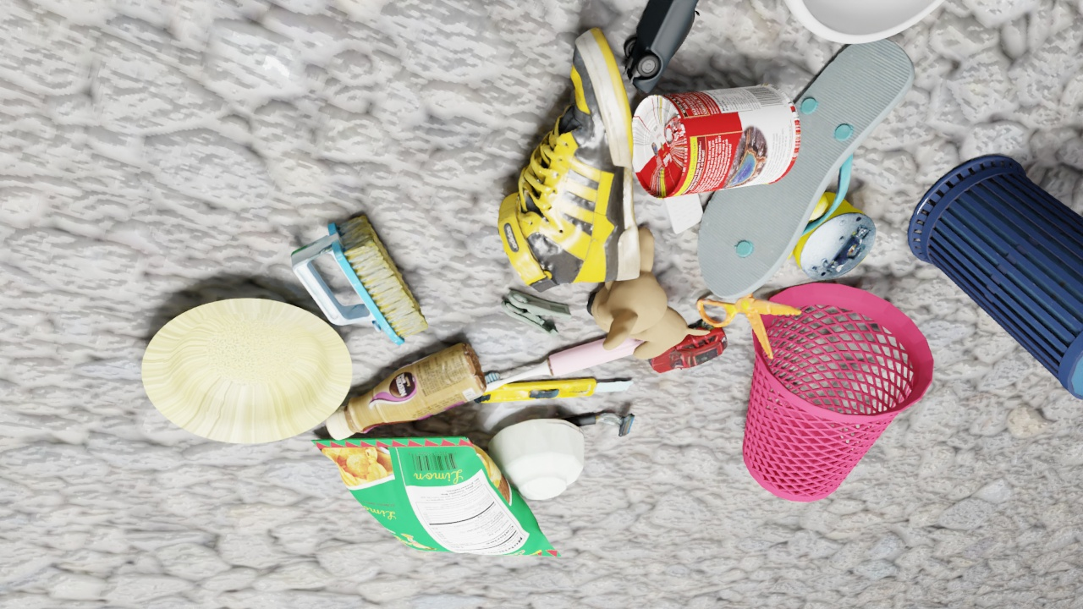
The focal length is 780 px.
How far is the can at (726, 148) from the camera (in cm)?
66.6
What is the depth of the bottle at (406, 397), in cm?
80.2
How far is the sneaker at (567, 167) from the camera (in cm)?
66.4
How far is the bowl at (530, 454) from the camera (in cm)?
90.6
